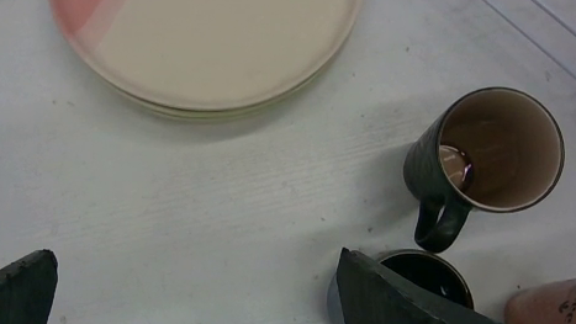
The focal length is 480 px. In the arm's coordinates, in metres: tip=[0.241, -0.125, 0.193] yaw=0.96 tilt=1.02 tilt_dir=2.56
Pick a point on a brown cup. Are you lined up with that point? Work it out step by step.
Brown cup: pixel (563, 312)
Going straight down, the gripper lands at: (211, 287)
Error right in the image: about 0.187 m
Error up in the image: about -0.013 m
Image right, in the arm's axes = (cos(yaw), sin(yaw)) = (cos(0.96), sin(0.96)) = (0.574, 0.819)
Image up, in the arm's axes = (-sin(yaw), cos(yaw)) = (-0.819, 0.574)
Move = error right * image right + error up * image up = 0.187 * (0.574, 0.819) + (-0.013) * (-0.819, 0.574) = (0.118, 0.146) m
Target = tip + move = (0.241, -0.125) + (0.118, 0.146) = (0.359, 0.021) m
Distance to move = sqrt(0.118^2 + 0.146^2) = 0.188 m
Lined up (within 0.02 m)? 0.188 >= 0.02, so no
